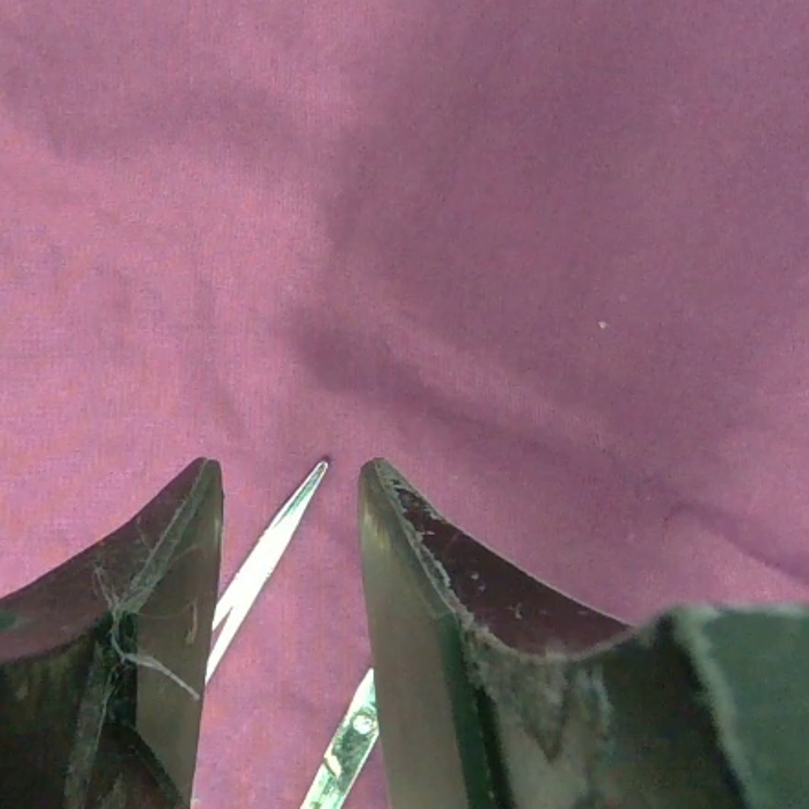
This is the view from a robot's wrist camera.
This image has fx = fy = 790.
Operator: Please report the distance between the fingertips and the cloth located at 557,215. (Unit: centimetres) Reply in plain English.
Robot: 11.2 centimetres from the fingertips.
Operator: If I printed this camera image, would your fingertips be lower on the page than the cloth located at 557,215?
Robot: Yes.
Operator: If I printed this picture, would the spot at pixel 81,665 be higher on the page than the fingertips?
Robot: No.
